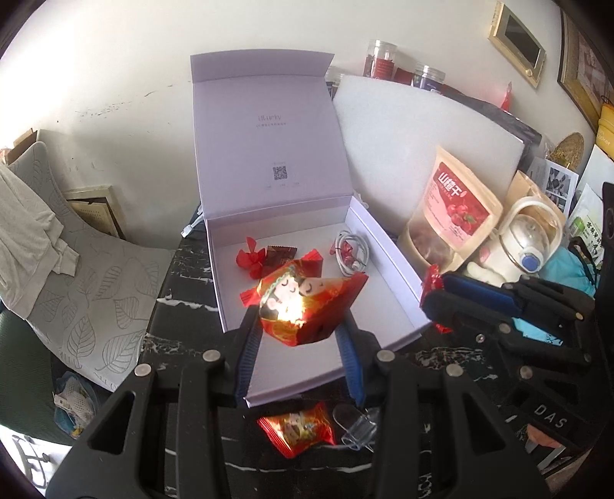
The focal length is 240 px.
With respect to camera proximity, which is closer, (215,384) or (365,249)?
(215,384)

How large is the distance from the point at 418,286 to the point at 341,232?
0.446 feet

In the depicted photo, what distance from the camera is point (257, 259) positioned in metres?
0.30

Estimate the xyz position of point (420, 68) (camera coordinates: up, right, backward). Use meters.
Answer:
(0.312, 0.213, -0.285)

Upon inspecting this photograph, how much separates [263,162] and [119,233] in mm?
761

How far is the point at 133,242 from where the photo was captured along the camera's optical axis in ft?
2.53

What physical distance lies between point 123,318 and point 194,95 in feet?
1.90

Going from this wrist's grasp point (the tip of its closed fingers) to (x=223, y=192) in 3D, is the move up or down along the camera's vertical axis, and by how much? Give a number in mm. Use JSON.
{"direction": "up", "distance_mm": 106}

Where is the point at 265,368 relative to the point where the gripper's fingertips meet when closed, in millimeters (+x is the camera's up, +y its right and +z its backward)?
(-95, -35, -95)

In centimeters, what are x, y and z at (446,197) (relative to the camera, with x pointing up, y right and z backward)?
(6.0, 18.1, -24.5)

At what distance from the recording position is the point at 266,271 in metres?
0.30

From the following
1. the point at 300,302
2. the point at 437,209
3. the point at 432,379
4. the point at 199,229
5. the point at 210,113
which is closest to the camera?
the point at 432,379

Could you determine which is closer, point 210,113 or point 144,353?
point 144,353

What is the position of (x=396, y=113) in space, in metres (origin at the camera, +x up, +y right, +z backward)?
(0.197, 0.145, -0.289)

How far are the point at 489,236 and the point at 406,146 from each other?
178 millimetres

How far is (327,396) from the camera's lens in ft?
0.68

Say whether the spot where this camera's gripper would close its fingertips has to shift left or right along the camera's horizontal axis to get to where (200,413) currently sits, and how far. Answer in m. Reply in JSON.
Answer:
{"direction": "left", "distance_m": 0.027}

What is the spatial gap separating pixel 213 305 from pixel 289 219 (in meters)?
0.16

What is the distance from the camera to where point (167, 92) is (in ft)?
1.34

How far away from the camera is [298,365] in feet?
0.76

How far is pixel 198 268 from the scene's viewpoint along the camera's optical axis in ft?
1.00

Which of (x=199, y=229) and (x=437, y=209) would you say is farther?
(x=199, y=229)

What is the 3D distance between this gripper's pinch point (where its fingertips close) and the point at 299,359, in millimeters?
137

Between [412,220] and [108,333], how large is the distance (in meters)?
0.75

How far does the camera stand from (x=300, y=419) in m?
0.17

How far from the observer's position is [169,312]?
0.26 m

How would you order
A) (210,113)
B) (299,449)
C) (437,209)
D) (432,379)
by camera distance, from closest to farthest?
(432,379) < (299,449) < (437,209) < (210,113)
